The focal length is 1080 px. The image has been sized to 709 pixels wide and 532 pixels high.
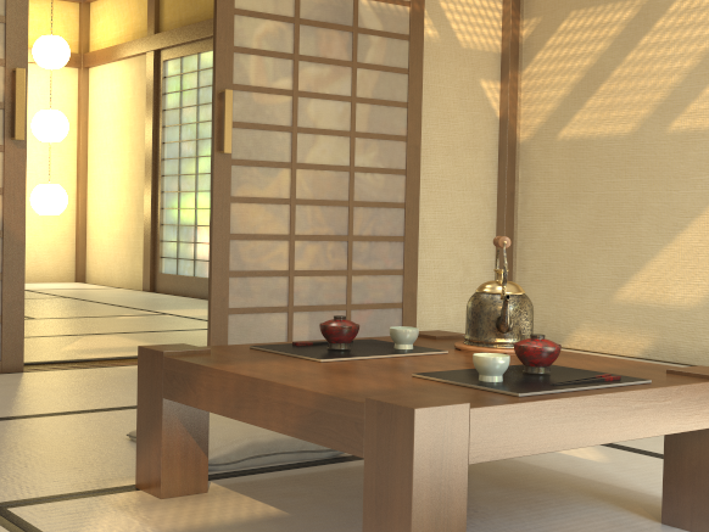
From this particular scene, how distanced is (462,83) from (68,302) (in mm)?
3770

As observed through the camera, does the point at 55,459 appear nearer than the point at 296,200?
Yes

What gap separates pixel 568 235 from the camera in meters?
6.19

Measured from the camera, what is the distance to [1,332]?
4476mm

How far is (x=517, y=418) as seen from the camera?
1.99 m

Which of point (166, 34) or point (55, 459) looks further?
point (166, 34)

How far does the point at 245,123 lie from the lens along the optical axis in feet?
17.1

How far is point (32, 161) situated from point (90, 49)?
132 cm

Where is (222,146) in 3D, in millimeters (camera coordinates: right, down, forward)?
(-632, -571, 5125)

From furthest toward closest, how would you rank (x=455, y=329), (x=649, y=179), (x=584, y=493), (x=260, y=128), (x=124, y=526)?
(x=455, y=329), (x=649, y=179), (x=260, y=128), (x=584, y=493), (x=124, y=526)

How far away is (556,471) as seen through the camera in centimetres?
298

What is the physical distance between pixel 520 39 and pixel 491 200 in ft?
3.15

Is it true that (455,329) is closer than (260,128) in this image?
No

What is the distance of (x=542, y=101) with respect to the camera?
6.33m

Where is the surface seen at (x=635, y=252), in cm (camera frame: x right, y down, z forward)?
(148, -7, 585)

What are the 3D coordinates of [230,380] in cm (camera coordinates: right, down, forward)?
(-26, 24, 228)

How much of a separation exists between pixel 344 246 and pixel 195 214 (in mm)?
3970

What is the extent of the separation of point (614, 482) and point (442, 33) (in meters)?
3.76

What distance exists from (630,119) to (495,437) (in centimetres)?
423

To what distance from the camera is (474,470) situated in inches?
116

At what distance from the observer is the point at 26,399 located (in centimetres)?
382

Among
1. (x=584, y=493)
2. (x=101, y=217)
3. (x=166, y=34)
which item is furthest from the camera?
(x=101, y=217)

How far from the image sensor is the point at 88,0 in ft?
35.6
